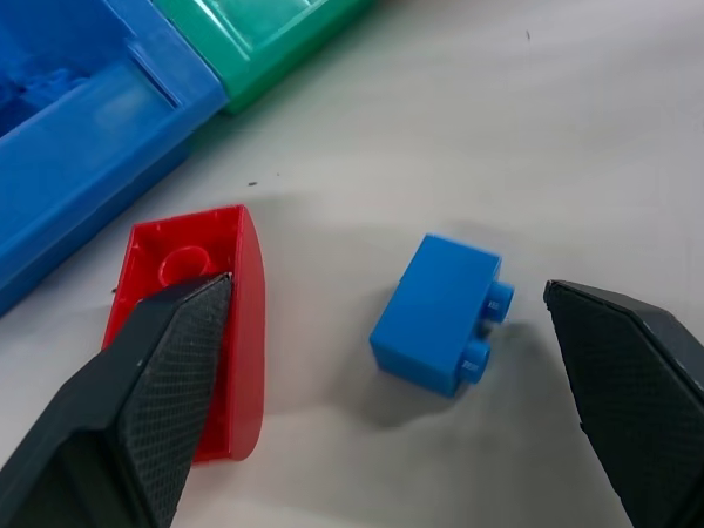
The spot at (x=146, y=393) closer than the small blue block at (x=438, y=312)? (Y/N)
Y.
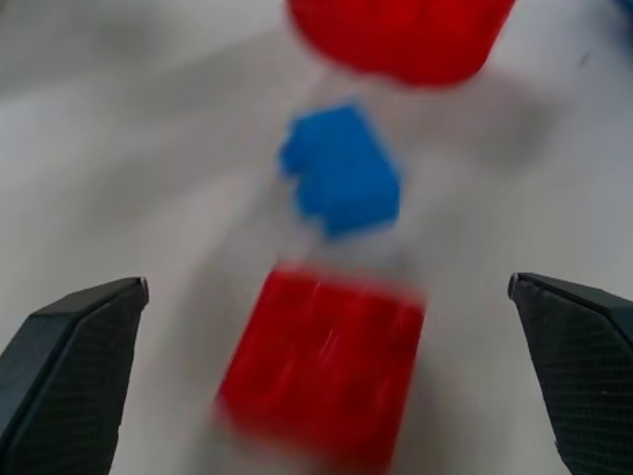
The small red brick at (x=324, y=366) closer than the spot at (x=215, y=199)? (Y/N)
Y.
